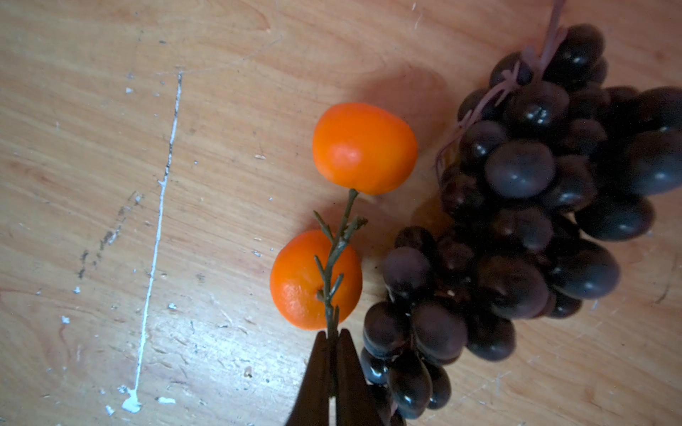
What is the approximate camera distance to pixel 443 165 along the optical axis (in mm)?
125

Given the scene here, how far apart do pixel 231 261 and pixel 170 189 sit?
0.160ft

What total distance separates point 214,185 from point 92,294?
0.092 m

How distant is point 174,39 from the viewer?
124 millimetres

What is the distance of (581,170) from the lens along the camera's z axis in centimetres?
7.3

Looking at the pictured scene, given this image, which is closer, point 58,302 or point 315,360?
point 315,360

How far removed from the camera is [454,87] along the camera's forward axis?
12.2 centimetres

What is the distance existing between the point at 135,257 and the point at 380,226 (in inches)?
5.38

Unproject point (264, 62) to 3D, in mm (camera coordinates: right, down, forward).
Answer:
(-35, -69, 124)

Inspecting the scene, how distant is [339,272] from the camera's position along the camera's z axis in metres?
0.105

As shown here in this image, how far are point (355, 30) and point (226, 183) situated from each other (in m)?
0.100

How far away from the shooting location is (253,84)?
0.125 meters

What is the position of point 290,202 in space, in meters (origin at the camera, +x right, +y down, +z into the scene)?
(-0.023, -0.001, 0.129)

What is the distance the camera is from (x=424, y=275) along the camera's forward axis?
0.277 feet

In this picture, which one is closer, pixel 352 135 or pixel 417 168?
pixel 352 135

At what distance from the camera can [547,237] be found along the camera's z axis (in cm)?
7.2

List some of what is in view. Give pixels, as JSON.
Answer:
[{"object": "thin stem", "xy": [338, 240]}]
